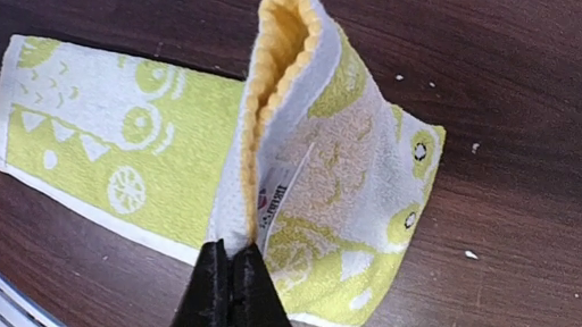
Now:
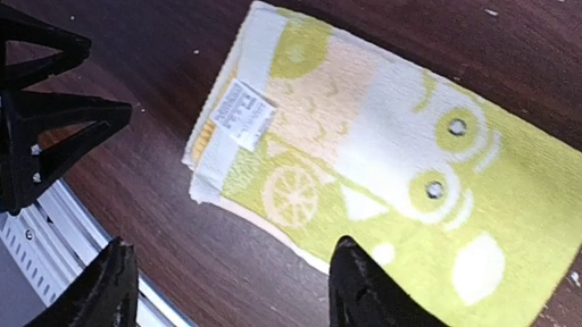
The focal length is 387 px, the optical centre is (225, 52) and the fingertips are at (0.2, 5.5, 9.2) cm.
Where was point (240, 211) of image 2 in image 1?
[17, 173]
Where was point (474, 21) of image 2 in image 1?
[165, 7]
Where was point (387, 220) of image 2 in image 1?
[111, 156]
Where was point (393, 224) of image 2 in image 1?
[117, 157]
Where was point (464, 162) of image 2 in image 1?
[160, 97]
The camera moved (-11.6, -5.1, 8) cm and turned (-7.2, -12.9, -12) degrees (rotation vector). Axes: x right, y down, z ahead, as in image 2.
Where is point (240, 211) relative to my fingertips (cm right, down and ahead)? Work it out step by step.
Same point in image 1: (17, 173)
Lens distortion: too large to triangulate
Depth by eye ≈ 22.2 cm
Right of the camera ≈ 0.9 cm
Down from the camera ≈ 9.7 cm
Offset = (right, down, depth) − fingertips = (0.9, 9.7, 22.2) − (0.2, 5.5, 9.2) = (0.7, 4.2, 13.0) cm
Between the fingers? no
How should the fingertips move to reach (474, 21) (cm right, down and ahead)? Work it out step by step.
Same point in image 1: (165, 7)
Lens distortion: too large to triangulate
Depth by eye ≈ 19.2 cm
Right of the camera ≈ 14.5 cm
Down from the camera ≈ -1.8 cm
Offset = (right, down, depth) − fingertips = (14.5, -1.8, 19.2) − (0.2, 5.5, 9.2) = (14.3, -7.3, 10.0) cm
Between the fingers? no
